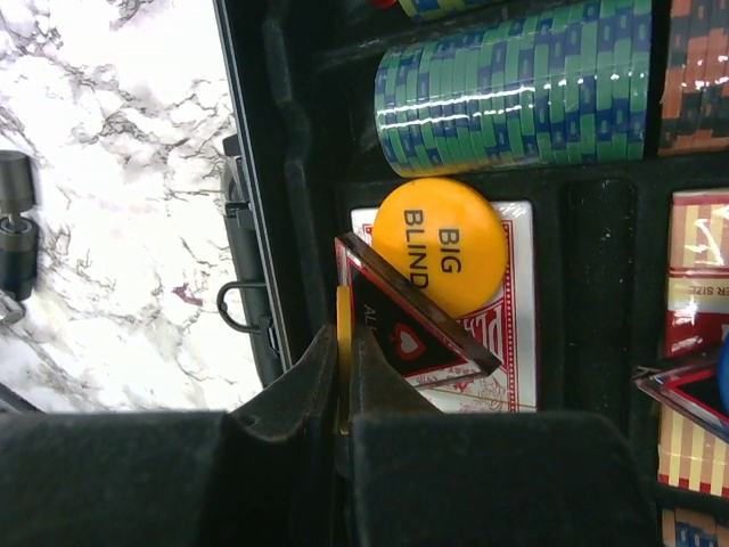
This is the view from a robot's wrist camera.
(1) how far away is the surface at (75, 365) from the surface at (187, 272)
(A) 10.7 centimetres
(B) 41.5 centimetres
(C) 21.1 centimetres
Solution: C
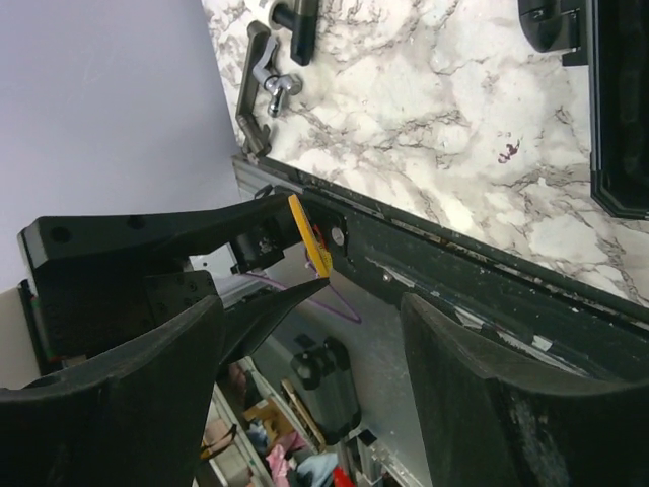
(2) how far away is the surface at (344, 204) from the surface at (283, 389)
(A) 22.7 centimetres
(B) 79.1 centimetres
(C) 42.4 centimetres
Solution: C
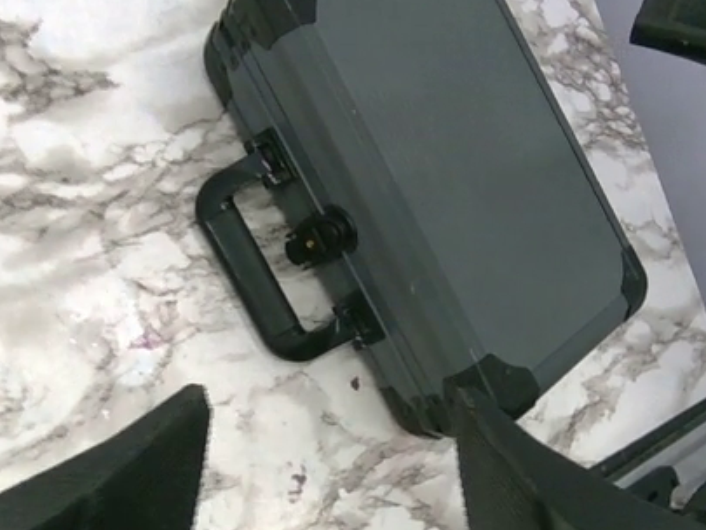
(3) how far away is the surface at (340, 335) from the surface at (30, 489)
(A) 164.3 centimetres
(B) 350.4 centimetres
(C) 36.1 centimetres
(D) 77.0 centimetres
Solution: C
